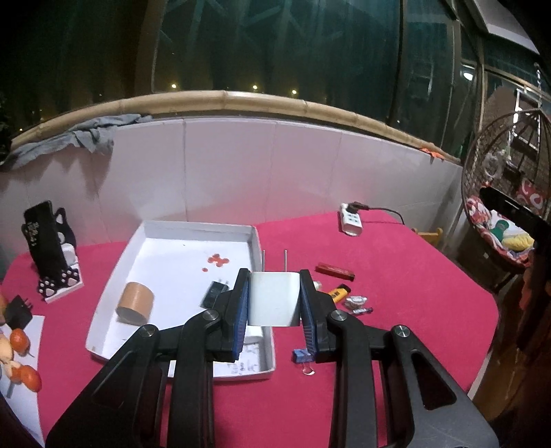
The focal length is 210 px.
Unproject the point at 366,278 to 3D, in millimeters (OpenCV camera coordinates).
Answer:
(193, 109, 397)

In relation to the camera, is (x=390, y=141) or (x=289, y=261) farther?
(x=390, y=141)

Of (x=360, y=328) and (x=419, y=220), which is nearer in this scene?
(x=360, y=328)

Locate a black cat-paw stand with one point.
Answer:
[51,251]

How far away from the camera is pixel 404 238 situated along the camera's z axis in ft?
1.78

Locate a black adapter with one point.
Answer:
(212,293)

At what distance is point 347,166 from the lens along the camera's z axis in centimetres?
57.2

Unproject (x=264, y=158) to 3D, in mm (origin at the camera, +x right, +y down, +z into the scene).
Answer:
(-17, -148, 450)

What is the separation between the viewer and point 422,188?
35.28 inches

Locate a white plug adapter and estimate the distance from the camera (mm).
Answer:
(273, 299), 99 mm

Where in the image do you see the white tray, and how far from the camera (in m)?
(179, 226), 0.415 m

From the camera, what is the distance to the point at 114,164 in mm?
306

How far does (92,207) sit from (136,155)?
5.87 inches

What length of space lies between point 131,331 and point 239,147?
1.268 feet

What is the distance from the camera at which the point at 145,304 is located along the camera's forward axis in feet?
0.80

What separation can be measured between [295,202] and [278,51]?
48.4cm

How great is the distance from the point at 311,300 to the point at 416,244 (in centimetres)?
59.3

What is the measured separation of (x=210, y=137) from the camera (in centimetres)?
37.5

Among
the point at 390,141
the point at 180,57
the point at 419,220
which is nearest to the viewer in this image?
the point at 180,57

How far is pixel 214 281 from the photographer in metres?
0.32

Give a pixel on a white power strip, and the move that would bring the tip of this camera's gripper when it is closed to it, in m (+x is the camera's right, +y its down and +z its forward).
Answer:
(351, 223), offset (0.202, -0.041, 0.392)

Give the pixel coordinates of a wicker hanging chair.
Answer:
(509, 192)

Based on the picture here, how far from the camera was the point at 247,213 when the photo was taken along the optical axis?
50.2 centimetres
